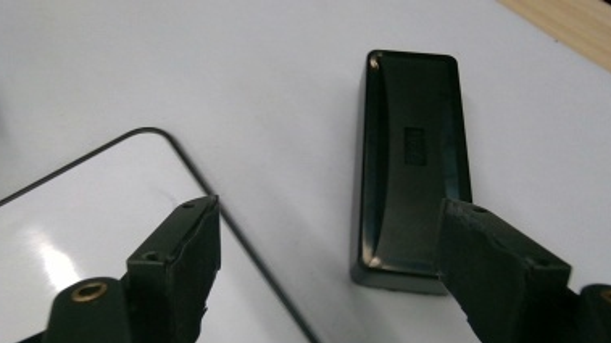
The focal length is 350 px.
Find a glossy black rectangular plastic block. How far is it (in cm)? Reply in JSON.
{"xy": [415, 166], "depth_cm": 16.0}
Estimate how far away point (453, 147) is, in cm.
16.5
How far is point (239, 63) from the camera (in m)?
0.228
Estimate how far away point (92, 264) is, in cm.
16.7
